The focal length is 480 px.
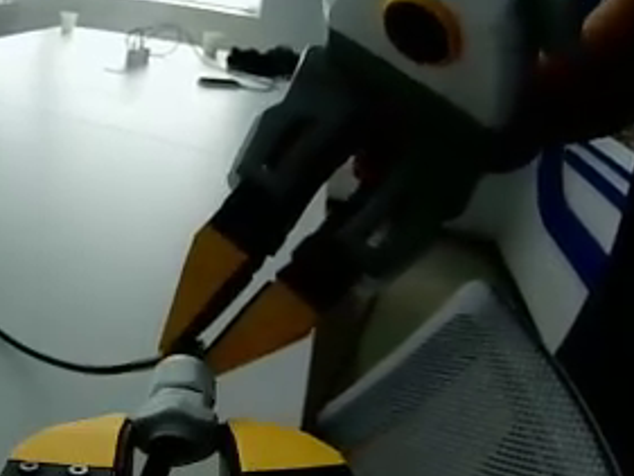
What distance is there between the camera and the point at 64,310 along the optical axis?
14.59 inches

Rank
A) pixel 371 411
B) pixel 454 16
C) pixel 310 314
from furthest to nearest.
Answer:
pixel 371 411 > pixel 310 314 > pixel 454 16

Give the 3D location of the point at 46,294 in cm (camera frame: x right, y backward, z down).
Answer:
(-24.0, -37.8, 5.5)

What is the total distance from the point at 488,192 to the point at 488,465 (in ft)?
8.15

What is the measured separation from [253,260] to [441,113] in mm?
87

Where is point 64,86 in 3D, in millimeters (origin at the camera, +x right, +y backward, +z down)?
(-567, -946, -352)

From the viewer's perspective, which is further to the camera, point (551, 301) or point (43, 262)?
point (551, 301)

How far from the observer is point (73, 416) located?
28.7 cm

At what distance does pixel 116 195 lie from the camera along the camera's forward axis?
576 millimetres

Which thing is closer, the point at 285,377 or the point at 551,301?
the point at 285,377

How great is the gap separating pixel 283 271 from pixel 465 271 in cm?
247.7

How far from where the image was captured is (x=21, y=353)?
12.33 inches

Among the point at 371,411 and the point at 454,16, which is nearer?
the point at 454,16

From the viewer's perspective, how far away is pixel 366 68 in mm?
174

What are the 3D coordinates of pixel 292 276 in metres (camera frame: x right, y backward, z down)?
(-0.008, -0.165, 0.013)

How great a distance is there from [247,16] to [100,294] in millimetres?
2264

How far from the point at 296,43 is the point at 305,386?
7.431ft

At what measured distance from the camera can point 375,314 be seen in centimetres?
195.0

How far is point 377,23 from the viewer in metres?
0.15

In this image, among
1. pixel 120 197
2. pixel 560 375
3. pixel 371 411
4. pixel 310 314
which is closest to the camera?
pixel 310 314

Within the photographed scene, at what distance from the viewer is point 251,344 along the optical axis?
159mm

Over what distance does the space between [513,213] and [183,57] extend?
72.97 inches

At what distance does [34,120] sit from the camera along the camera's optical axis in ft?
2.39
